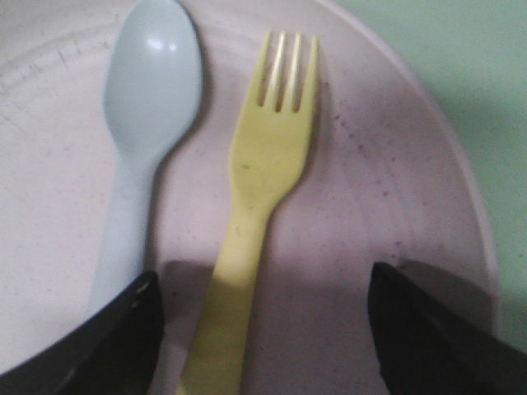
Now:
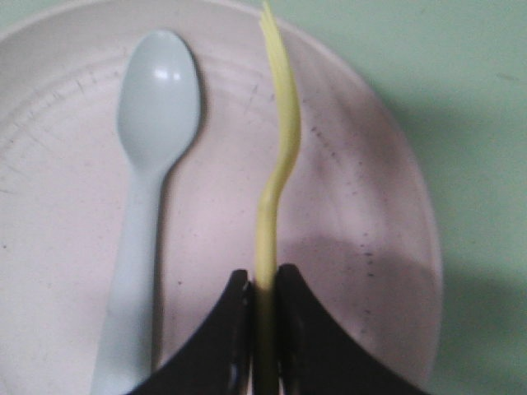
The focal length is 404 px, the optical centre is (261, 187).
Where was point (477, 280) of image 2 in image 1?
[522, 300]
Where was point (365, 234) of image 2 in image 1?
[398, 244]
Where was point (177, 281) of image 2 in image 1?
[171, 292]
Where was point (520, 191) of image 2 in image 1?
out of view
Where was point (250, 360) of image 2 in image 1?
on the gripper
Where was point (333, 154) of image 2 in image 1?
[360, 147]
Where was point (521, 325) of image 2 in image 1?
out of view
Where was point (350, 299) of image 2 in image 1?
hidden
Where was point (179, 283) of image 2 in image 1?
[174, 294]
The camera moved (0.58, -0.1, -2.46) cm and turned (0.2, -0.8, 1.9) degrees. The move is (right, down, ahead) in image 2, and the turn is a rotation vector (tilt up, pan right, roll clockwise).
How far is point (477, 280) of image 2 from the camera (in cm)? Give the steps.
In image 1: (522, 300)
Lens distortion: small
Corrected for the turn = (522, 300) rotated by (-0.2, 0.8, -1.9) degrees = (534, 294)
Disparity in x = 534 - 477 = 57 px
Pixels from centre = 534 - 261 = 273 px
Depth = (focal length * move right - pixels from centre * move ahead) / disparity = (404 * 0.58 - 273 * (-2.46)) / 57 = (234.32 - (-671.58)) / 57 = 905.9 / 57 = 15.9 cm
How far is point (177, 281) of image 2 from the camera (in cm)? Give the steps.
In image 1: (171, 292)
Lens distortion: small
Corrected for the turn = (171, 292) rotated by (-0.2, 0.8, -1.9) degrees = (180, 296)
Disparity in y = 296 - 281 = 15 px
Pixels from centre = 296 - 187 = 109 px
Depth = (focal length * move down - pixels from centre * move ahead) / disparity = (404 * (-0.1) - 109 * (-2.46)) / 15 = (-40.4 - (-268.14)) / 15 = 227.74 / 15 = 15.2 cm
